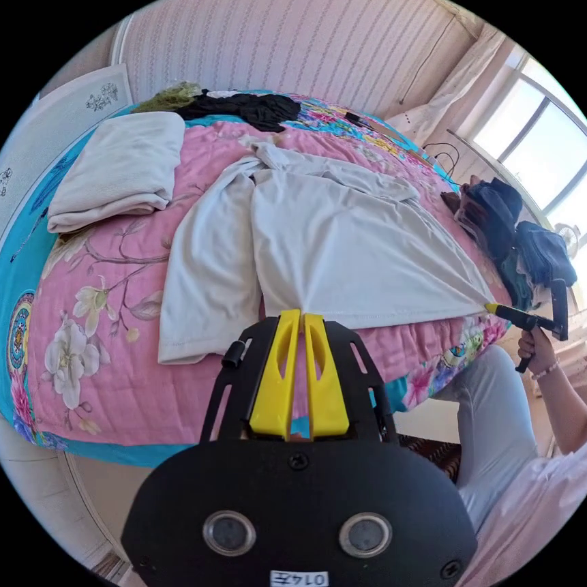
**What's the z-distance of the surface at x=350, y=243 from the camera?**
37.0 cm

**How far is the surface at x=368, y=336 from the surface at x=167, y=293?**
32.5 cm

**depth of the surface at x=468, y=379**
40.4 cm

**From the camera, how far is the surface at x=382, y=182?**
56.7 cm

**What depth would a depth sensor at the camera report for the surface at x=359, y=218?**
41.2 cm

